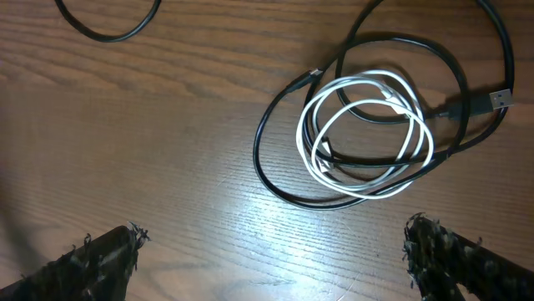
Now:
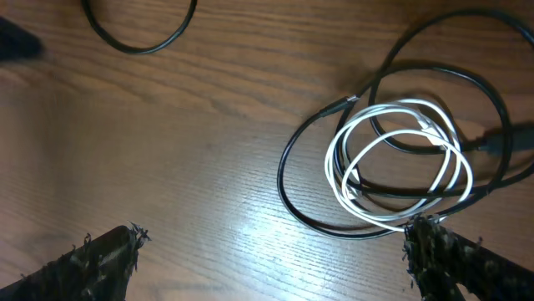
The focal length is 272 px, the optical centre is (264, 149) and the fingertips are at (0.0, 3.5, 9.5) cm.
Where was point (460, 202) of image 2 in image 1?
[423, 167]
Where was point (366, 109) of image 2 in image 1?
[332, 83]
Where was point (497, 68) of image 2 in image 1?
[455, 35]
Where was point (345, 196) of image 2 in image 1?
[316, 169]
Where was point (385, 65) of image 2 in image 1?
[349, 39]
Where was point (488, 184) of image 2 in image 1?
[448, 149]
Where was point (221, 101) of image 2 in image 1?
[195, 84]
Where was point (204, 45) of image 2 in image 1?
[174, 29]
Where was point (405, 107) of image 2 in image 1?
[369, 78]
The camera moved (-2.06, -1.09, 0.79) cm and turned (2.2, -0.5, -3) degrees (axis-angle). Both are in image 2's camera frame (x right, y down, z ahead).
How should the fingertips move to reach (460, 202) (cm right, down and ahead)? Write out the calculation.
In image 1: (423, 167)
Lens distortion: small
With the camera's turn undone = (423, 167) rotated by (-2.2, 0.5, 3) degrees = (425, 186)
Disparity in x = 425 - 460 = -35 px
Pixels from centre = 425 - 264 = 161 px
Depth = (focal length · move right - pixels from centre · move ahead) / disparity = (272 · (-2.06) - 161 · 0.79) / (-35) = (-560.32 - 127.19) / (-35) = -687.51 / (-35) = 19.6 cm
Right of the camera ≈ 14.3 cm
Down from the camera ≈ 3.9 cm
From the fingertips = (right, down, depth) - fingertips = (14.3, 3.9, 19.6) - (0.0, 3.5, 9.5) = (14.3, 0.4, 10.1) cm
Between the fingers? no
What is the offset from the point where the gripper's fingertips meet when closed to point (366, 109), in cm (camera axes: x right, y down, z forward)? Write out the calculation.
In image 1: (332, 83)
Lens distortion: small
With the camera's turn undone = (332, 83) rotated by (-2.2, 0.5, 3) degrees = (337, 97)
Disparity in x = 337 - 366 = -29 px
Pixels from centre = 337 - 264 = 73 px
Depth = (focal length · move right - pixels from centre · move ahead) / disparity = (272 · (-2.06) - 73 · 0.79) / (-29) = (-560.32 - 57.67) / (-29) = -617.99 / (-29) = 21.3 cm
Right of the camera = (x - centre x) · depth / focal length = (366 - 264) · 21.3 / 272 = 8.0 cm
Down from the camera = (y - centre y) · depth / focal length = (109 - 149) · 21.3 / 272 = -3.1 cm
From the fingertips = (right, down, depth) - fingertips = (8.0, -3.1, 21.3) - (0.0, 3.5, 9.5) = (8.0, -6.6, 11.8) cm
Between the fingers? no
